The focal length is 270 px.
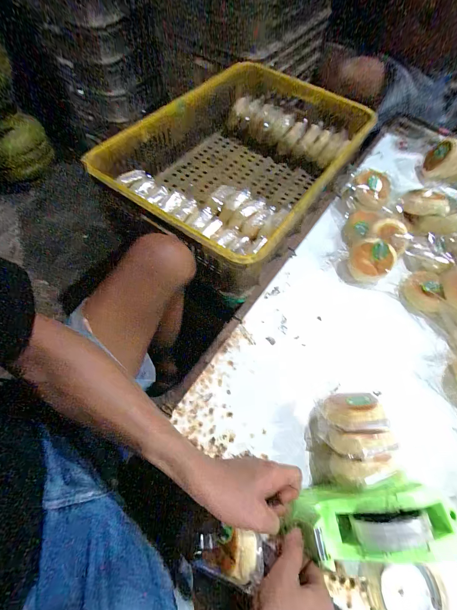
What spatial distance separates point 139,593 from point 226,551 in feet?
0.523

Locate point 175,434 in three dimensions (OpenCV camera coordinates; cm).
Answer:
(-5.8, 14.0, 28.7)

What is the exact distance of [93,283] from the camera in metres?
0.419

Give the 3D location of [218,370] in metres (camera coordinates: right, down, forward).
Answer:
(-0.018, 0.118, 0.482)

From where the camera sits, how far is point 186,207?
56.0 cm

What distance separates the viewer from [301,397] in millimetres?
466

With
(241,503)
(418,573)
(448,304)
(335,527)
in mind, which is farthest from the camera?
(448,304)

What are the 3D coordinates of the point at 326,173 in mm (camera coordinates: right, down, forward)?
(199, -268, 543)

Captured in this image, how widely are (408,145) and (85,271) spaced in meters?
0.952

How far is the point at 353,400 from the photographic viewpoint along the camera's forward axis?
417 mm

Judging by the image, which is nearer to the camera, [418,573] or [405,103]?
[418,573]

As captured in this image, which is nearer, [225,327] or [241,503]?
[241,503]

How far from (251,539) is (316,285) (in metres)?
0.436

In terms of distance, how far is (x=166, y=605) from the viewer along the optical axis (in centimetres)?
34.6

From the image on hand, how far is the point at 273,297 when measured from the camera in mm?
547

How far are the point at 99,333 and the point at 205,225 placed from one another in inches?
11.19

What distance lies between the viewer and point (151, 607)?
0.335 meters

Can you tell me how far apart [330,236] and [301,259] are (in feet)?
0.327

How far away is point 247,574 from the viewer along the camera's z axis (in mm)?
270

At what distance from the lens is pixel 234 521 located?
0.267 metres

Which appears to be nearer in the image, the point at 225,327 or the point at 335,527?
the point at 335,527

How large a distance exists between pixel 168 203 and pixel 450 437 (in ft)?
2.215

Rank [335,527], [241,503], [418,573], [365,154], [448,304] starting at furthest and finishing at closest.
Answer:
[365,154]
[448,304]
[418,573]
[335,527]
[241,503]
